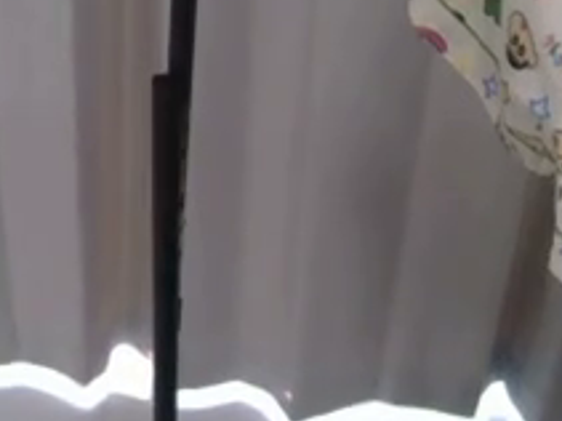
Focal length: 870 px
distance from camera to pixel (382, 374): 1.40 m
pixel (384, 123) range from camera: 1.19 m
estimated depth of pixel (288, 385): 1.38 m
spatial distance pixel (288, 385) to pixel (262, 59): 0.53 m
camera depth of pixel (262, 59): 1.15 m
